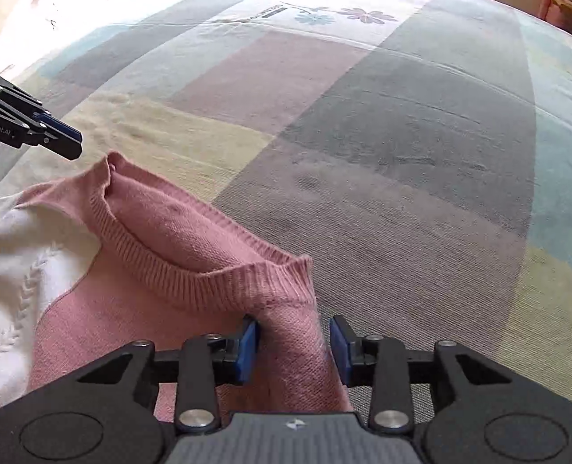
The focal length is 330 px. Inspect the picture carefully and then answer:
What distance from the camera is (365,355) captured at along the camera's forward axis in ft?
0.313

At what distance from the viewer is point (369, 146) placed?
0.292 m

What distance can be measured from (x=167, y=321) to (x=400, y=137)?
257 mm

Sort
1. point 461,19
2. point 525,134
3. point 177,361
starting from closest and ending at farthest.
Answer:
point 177,361
point 525,134
point 461,19

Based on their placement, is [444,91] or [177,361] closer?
[177,361]

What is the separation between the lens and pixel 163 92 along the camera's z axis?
1.269 ft

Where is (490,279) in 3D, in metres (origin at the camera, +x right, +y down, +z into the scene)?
(0.150, 0.034, 0.207)

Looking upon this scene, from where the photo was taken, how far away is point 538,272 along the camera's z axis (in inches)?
8.05

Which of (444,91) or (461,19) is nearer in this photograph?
(444,91)

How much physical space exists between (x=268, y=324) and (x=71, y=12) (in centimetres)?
208.1

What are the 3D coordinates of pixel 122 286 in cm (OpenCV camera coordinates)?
(-11.1, 3.6, 20.3)

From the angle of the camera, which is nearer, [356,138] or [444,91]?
[356,138]

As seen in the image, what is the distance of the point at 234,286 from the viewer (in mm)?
154

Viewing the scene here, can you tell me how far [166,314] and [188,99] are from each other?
0.286m

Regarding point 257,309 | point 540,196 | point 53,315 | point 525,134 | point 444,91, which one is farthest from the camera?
point 444,91

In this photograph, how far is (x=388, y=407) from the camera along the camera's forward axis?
59 millimetres

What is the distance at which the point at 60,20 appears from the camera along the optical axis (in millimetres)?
1212

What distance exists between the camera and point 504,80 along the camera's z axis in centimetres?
36.9

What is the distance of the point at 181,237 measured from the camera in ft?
0.566

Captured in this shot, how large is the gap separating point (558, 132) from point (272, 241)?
385mm

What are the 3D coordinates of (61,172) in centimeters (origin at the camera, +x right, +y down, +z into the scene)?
(-27.1, -7.4, 32.7)

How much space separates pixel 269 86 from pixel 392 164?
184 mm

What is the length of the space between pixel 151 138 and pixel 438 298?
12.62 inches
